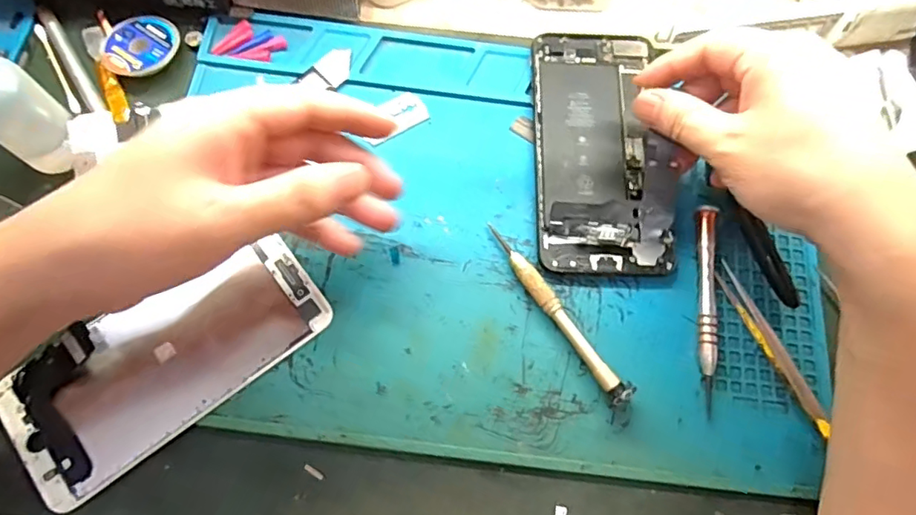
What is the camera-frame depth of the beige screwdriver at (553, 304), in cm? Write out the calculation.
Edges: (488, 227), (630, 400)
Actual span across the view ≈ 11.9 cm
Span in pixels = √((630 - 488)² + (400 - 227)²) = 224 px
Focal length ≈ 550 px
Distance = focal length × actual span / span in pixels = 550 × 11.9 / 224 = 29.2 cm
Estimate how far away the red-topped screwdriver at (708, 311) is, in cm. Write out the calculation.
Edges: (707, 205), (707, 415)
Actual span across the view ≈ 11.4 cm
Span in pixels = 415 - 205 = 210 px
Distance = focal length × actual span / span in pixels = 550 × 11.4 / 210 = 29.9 cm
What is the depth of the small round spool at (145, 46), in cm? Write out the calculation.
Edges: (101, 46), (180, 46)
Actual span across the view ≈ 4.8 cm
Span in pixels = 180 - 101 = 79 px
Distance = focal length × actual span / span in pixels = 550 × 4.8 / 79 = 33.4 cm
